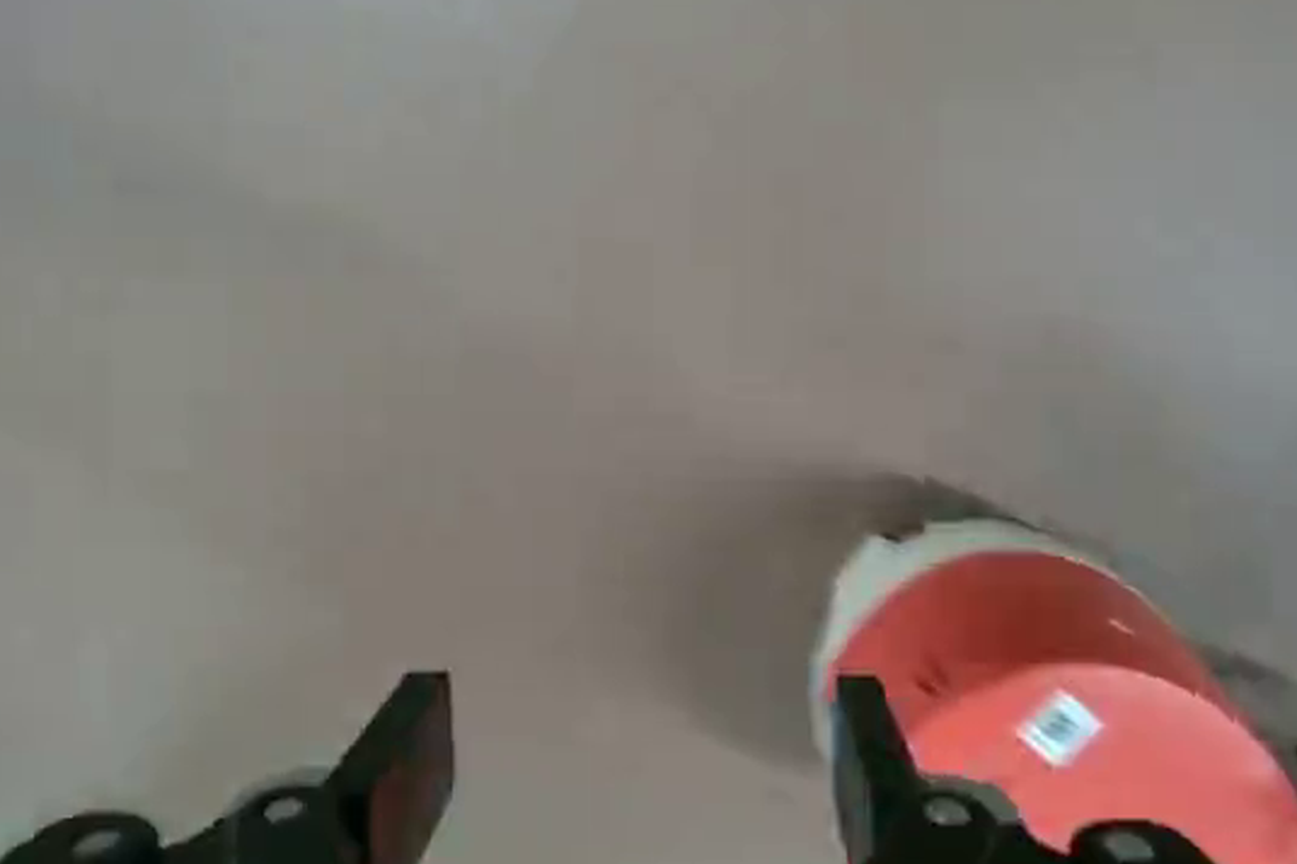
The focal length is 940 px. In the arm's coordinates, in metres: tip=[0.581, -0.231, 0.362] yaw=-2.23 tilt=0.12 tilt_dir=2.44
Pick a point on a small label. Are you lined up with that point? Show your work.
Small label: pixel (1065, 724)
Where the gripper would land: (695, 331)
Gap right in the picture: about 0.150 m
Gap up in the picture: about -0.125 m
Picture right, in the arm's axes = (cos(yaw), sin(yaw)) = (cos(-2.23), sin(-2.23)) = (-0.612, -0.790)
Picture up, in the arm's axes = (-sin(yaw), cos(yaw)) = (0.790, -0.612)
Move = gap right * picture right + gap up * picture up = 0.150 * (-0.612, -0.790) + (-0.125) * (0.790, -0.612) = (-0.191, -0.042) m
New position = tip + move = (0.581, -0.231) + (-0.191, -0.042) = (0.390, -0.273) m
Length of the move = sqrt((-0.191)^2 + (-0.042)^2) = 0.196 m
Lined up (within 0.02 m)? 0.196 >= 0.02, so no
